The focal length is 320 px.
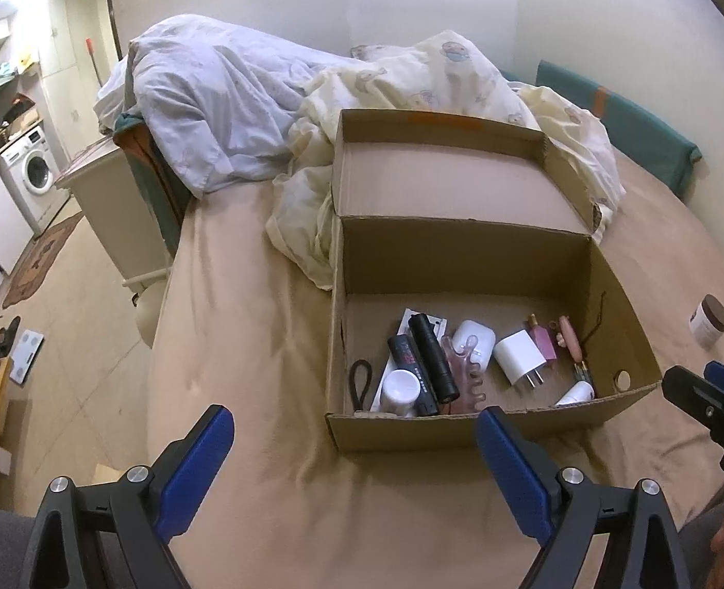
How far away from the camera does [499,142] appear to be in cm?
37.8

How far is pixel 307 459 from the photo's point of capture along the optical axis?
0.233 metres

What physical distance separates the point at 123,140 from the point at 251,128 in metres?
0.257

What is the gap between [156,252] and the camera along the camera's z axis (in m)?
0.784

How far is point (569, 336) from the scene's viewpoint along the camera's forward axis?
0.956ft

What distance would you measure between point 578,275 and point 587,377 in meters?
0.118

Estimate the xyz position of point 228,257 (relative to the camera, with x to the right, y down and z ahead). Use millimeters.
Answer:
(-177, -51, 395)

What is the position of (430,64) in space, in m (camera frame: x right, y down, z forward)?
(0.114, -0.381, 0.416)

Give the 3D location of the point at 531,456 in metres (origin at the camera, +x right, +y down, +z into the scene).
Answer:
(0.048, 0.045, 0.072)

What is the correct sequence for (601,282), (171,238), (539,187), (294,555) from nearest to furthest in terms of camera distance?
(294,555) → (601,282) → (539,187) → (171,238)

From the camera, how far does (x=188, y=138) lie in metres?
0.397

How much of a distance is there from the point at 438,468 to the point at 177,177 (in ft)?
1.743

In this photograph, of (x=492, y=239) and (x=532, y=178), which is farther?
(x=532, y=178)

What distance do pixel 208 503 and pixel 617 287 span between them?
0.427 metres

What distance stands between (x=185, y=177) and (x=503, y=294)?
476 millimetres

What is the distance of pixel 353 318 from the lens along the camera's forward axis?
1.083 ft

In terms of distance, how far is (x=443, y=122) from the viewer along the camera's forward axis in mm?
366

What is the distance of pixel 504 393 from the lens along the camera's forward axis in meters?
0.274

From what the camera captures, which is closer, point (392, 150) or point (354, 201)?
point (354, 201)

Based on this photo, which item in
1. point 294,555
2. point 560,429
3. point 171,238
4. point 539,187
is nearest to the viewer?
point 294,555

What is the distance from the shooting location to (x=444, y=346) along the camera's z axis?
11.09 inches

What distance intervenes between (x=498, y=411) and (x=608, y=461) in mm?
253
